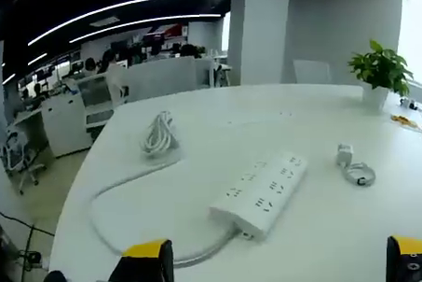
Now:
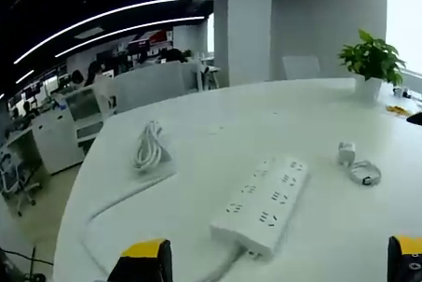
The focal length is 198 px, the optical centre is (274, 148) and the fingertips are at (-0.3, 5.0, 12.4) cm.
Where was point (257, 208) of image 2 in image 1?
[255, 195]
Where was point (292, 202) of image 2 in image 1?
[288, 192]
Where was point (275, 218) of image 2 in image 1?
[270, 204]
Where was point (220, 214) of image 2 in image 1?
[220, 197]
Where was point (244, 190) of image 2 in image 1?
[244, 178]
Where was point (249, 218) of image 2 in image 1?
[246, 203]
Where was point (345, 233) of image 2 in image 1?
[335, 226]
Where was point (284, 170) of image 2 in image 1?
[283, 164]
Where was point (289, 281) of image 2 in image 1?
[278, 262]
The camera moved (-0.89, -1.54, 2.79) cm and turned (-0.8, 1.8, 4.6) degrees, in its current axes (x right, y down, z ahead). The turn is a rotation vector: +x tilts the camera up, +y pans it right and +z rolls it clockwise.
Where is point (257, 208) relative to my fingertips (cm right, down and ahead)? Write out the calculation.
In image 1: (255, 195)
Lens distortion: too large to triangulate
Depth by eye ≈ 26.3 cm
Right of the camera ≈ -2.3 cm
Down from the camera ≈ 8.2 cm
From the fingertips = (right, down, depth) - fingertips = (-2.3, 8.2, 26.3) - (-0.3, 5.0, 12.4) = (-2.0, 3.2, 13.9) cm
Between the fingers? no
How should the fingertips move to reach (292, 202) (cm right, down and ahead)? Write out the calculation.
In image 1: (288, 192)
Lens distortion: small
Corrected for the turn = (288, 192) rotated by (0.8, -1.8, -4.6) degrees = (285, 188)
Disparity in y = 188 - 202 = -14 px
Pixels from centre = 188 - 148 = 40 px
Depth = (focal length · move down - pixels from centre · move ahead) / disparity = (198 · (-1.54) - 40 · 2.79) / (-14) = (-304.92 - 111.6) / (-14) = -416.52 / (-14) = 29.8 cm
Right of the camera = (x - centre x) · depth / focal length = (292 - 274) · 29.8 / 198 = 2.7 cm
Down from the camera = (y - centre y) · depth / focal length = (202 - 148) · 29.8 / 198 = 8.1 cm
From the fingertips = (right, down, depth) - fingertips = (2.7, 8.1, 29.8) - (-0.3, 5.0, 12.4) = (3.0, 3.1, 17.4) cm
Between the fingers? no
